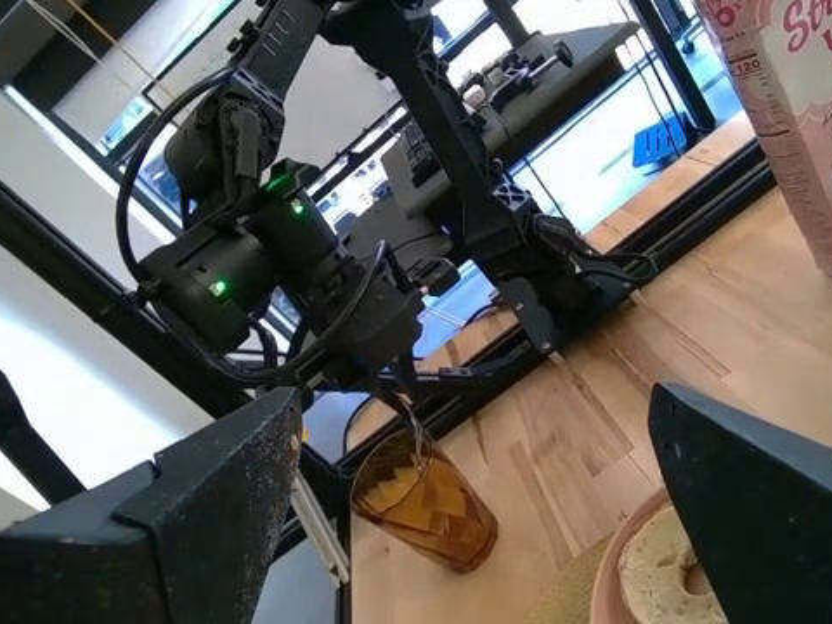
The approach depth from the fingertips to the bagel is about 18.8cm.
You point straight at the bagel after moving 14.1cm right and 21.8cm down.
